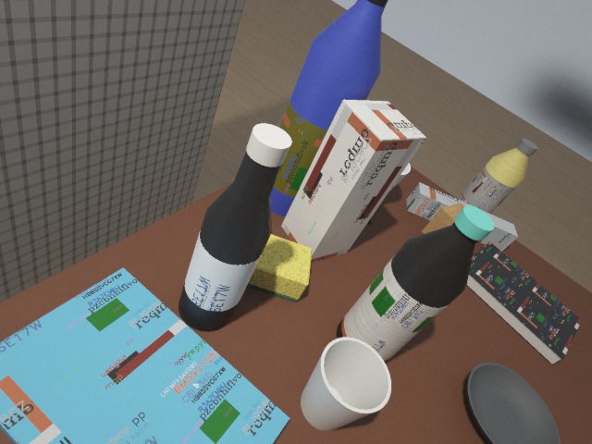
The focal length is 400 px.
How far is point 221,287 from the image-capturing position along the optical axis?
37.0 centimetres

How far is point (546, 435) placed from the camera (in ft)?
1.54

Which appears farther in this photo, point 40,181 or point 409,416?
point 40,181

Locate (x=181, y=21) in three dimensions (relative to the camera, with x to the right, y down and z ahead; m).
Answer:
(-0.230, -0.403, 0.811)

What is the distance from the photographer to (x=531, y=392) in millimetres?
499

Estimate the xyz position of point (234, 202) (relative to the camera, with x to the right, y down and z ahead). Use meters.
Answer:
(-0.049, -0.016, 0.320)

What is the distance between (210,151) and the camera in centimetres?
198.3

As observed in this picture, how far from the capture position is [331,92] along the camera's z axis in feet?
1.52

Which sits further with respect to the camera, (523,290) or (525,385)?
(523,290)

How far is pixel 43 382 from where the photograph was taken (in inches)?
12.84

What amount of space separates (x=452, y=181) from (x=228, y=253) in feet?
8.65

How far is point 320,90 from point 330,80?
0.057 ft

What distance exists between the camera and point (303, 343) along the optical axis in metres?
0.46

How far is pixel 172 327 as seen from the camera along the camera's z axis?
398 mm

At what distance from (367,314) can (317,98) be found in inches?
9.90

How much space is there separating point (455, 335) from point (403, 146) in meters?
0.28
